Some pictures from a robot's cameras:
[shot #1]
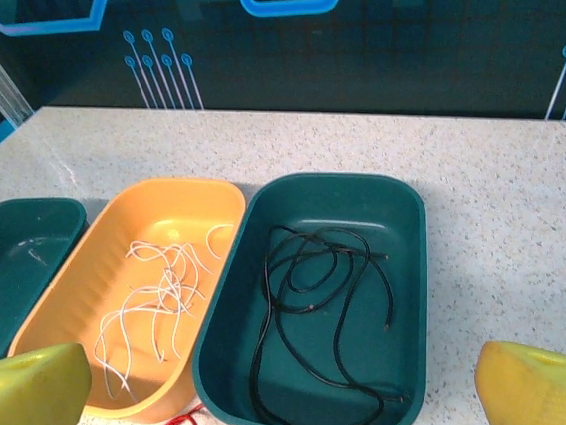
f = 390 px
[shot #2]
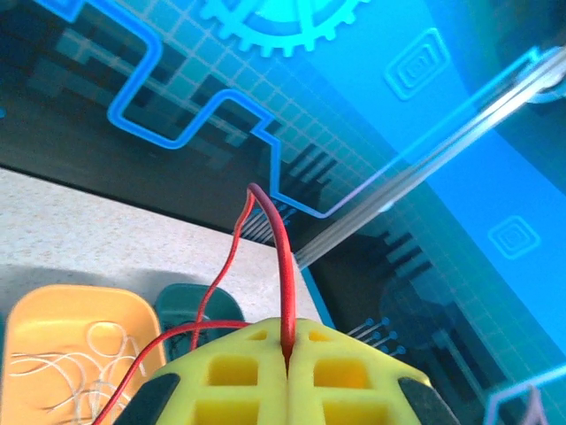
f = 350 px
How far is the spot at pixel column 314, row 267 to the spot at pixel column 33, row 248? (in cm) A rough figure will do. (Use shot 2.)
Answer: 73 cm.
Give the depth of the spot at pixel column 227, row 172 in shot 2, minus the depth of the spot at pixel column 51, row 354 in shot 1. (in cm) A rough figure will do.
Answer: 60 cm.
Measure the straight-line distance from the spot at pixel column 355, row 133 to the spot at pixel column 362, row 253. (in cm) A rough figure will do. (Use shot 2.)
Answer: 36 cm.
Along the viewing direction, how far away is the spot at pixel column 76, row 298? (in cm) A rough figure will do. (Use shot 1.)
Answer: 38 cm.
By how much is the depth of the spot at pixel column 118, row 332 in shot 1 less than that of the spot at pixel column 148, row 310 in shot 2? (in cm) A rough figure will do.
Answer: 7 cm.
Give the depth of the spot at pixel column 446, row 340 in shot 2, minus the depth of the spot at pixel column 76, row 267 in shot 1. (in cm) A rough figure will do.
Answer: 37 cm.
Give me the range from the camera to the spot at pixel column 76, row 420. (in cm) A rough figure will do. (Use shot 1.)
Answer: 9 cm.
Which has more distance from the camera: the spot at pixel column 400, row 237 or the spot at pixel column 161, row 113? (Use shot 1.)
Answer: The spot at pixel column 161, row 113.
